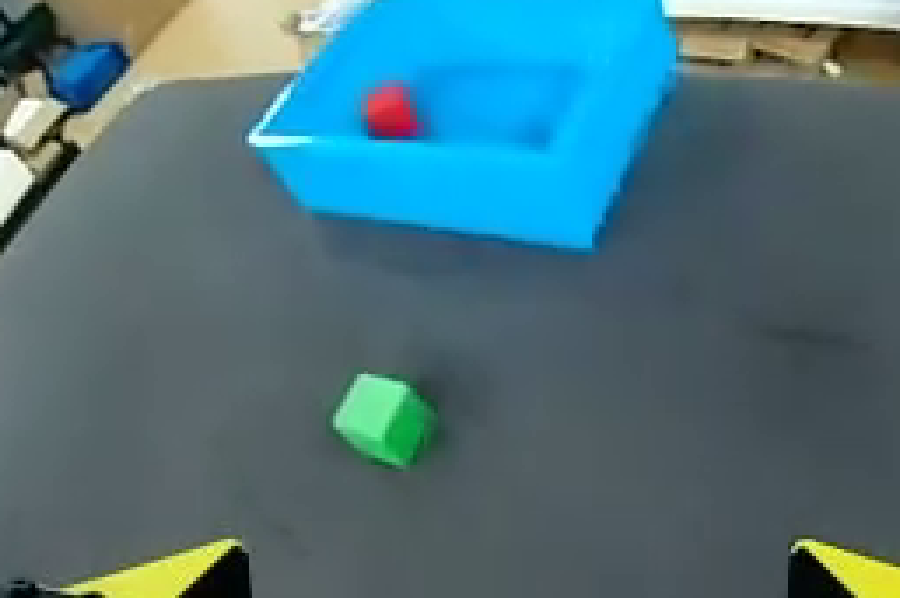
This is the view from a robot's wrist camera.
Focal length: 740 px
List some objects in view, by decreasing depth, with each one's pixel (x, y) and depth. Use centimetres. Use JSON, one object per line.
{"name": "blue plastic bin", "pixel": [85, 75], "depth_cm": 278.7}
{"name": "red cube", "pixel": [390, 113], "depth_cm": 47.5}
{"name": "green cube", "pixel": [386, 421], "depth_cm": 32.4}

